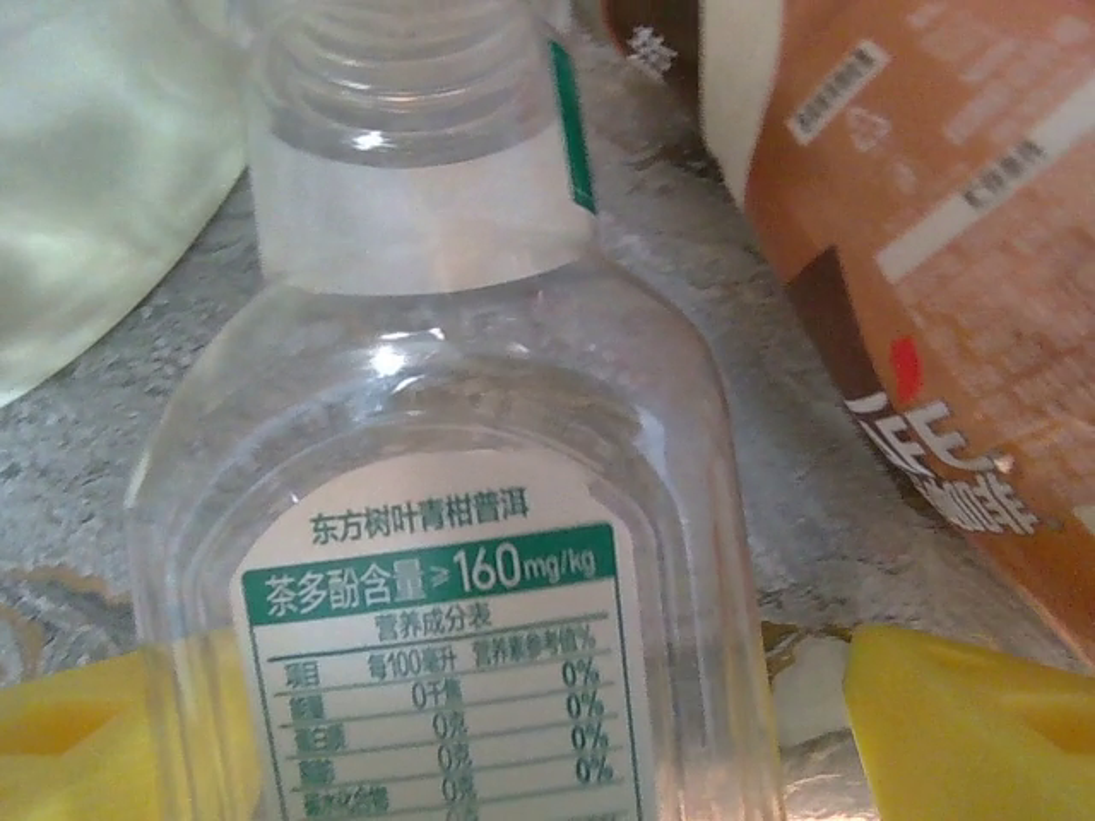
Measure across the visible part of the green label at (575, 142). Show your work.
Physical size ≈ 2.7 cm
Opposite edges: (561, 47), (585, 208)
Size in the image = √((585 - 561)² + (208 - 47)²) = 163 px
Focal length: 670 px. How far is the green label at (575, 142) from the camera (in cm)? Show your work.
Distance from the camera = focal length × physical size / size in the image = 670 × 2.7 / 163 = 11.1 cm
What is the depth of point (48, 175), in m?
0.080
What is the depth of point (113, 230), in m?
0.096
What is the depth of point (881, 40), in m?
0.064
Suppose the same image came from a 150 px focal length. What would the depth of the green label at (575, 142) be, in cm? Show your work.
Distance from the camera = focal length × physical size / size in the image = 150 × 2.7 / 163 = 2.5 cm
